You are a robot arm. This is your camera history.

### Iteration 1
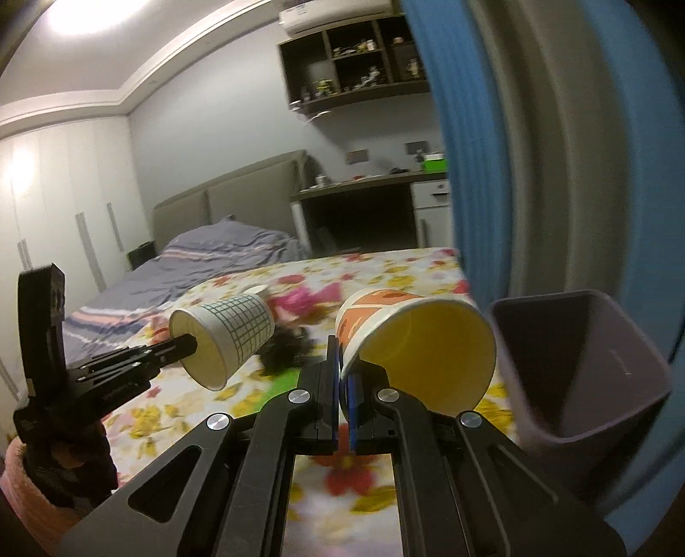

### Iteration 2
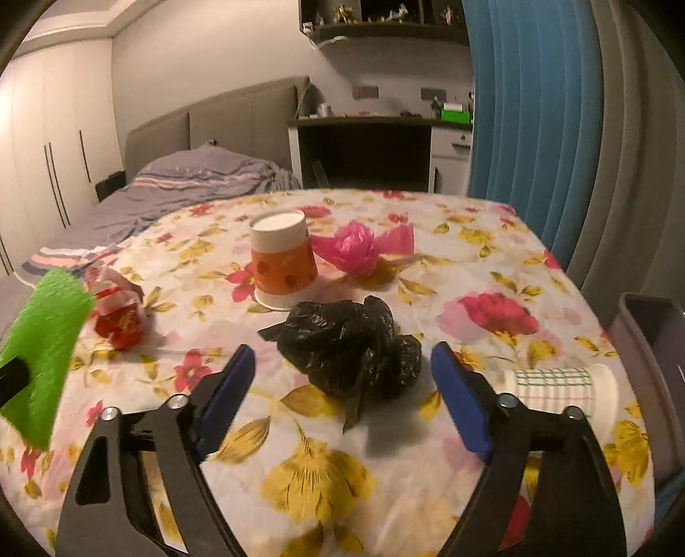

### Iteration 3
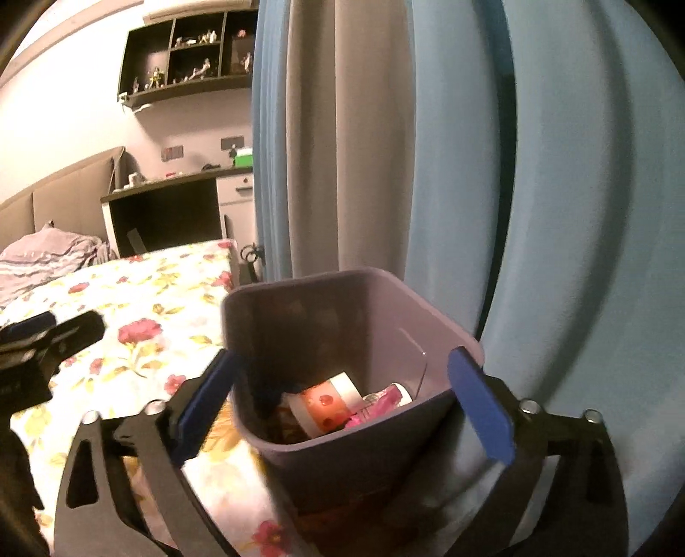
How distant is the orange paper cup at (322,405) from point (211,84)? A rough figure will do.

1.9m.

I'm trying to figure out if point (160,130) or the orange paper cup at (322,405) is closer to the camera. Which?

The orange paper cup at (322,405).

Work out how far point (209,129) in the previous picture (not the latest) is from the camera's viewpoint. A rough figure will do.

1.5m.

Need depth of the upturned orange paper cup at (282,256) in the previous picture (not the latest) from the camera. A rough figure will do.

0.2m.

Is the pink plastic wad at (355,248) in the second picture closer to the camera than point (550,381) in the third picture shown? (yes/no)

No.

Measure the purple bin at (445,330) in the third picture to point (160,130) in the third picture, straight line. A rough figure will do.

2.1m.

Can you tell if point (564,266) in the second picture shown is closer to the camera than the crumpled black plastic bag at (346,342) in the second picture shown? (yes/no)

No.

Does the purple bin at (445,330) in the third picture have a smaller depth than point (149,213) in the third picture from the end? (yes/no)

Yes.

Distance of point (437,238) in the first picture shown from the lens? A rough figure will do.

1.4m.

